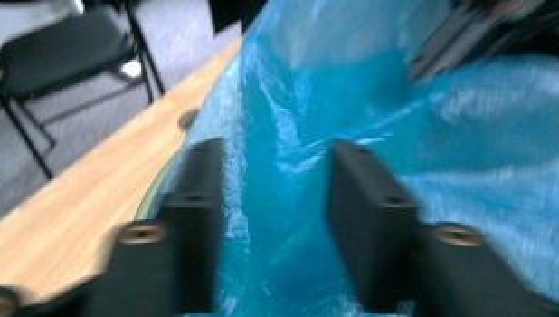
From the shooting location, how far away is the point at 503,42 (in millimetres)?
182

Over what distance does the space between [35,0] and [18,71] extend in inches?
9.53

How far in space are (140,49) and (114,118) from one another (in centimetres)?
53.6

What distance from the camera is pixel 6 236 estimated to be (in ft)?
1.363

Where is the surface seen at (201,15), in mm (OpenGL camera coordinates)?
(-427, 781, -2113)

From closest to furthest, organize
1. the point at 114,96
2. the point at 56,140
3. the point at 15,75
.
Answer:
the point at 15,75, the point at 56,140, the point at 114,96

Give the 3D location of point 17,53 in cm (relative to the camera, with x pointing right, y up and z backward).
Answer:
(-77.4, 31.1, -108.4)

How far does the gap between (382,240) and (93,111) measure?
1.733m

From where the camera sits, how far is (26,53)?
3.540 ft

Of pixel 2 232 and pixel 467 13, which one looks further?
pixel 2 232

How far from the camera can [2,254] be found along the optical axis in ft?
1.304

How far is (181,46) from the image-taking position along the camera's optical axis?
189.2 cm

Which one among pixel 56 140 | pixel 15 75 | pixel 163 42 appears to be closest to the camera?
pixel 15 75

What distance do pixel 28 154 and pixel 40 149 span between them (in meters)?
0.051

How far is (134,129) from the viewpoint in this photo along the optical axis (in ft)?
1.745

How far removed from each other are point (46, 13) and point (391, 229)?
1962 millimetres

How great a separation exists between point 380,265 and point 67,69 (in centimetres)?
112.2

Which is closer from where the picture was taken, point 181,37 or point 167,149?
point 167,149

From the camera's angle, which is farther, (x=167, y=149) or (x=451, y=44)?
(x=167, y=149)

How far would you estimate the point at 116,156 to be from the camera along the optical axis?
49.5 centimetres

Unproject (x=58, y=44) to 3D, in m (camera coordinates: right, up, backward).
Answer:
(-0.653, 0.338, -1.101)

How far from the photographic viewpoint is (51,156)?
141.3 cm

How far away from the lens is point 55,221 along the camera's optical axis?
42.5 centimetres
